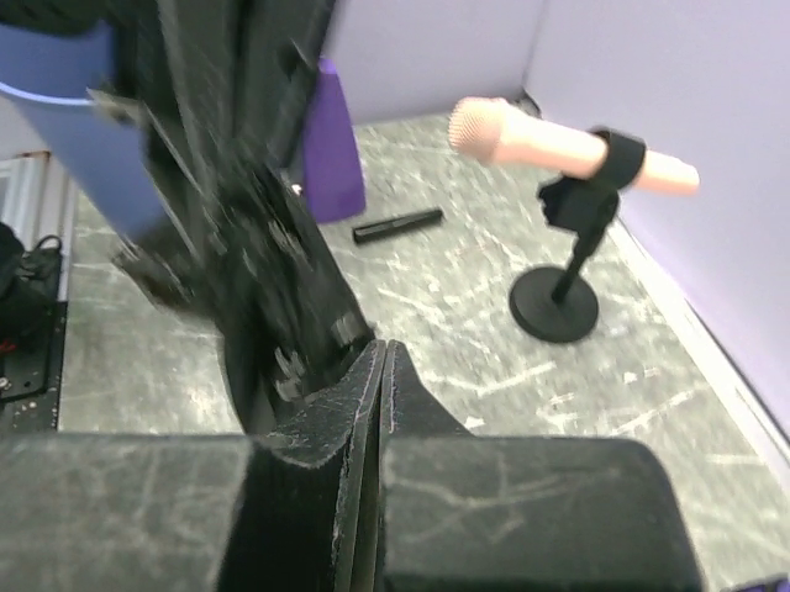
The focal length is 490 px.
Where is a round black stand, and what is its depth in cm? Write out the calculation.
Position in the image: (565, 321)
Endpoints: (513, 285), (594, 325)
Apparent size = sqrt((594 - 513)^2 + (325 - 285)^2) = 90 px
Real size: about 10.7 cm
Depth = focal length * real size / apparent size = 490 * 10.7 / 90 = 58.3 cm
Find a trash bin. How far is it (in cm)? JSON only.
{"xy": [47, 73], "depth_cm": 47.1}
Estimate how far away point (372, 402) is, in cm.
9.7
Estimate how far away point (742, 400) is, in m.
0.555
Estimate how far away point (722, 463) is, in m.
0.510
